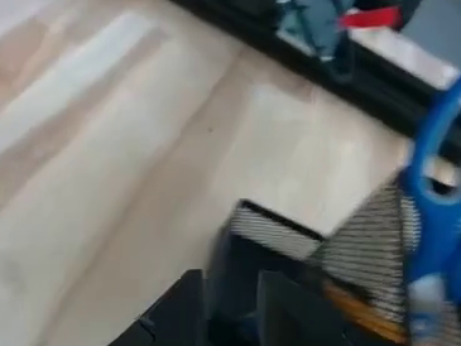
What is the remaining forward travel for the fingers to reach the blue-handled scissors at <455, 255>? 0.057 m.
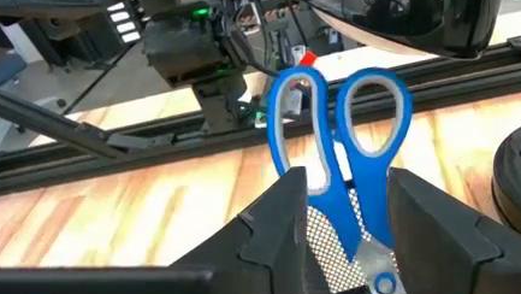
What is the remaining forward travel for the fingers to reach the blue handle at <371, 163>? 0.077 m.
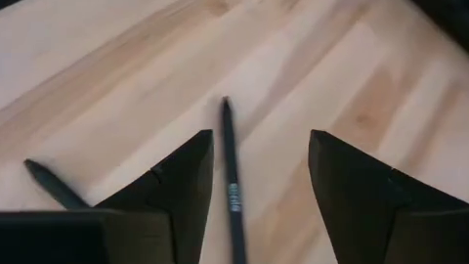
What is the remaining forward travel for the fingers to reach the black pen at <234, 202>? 0.077 m.
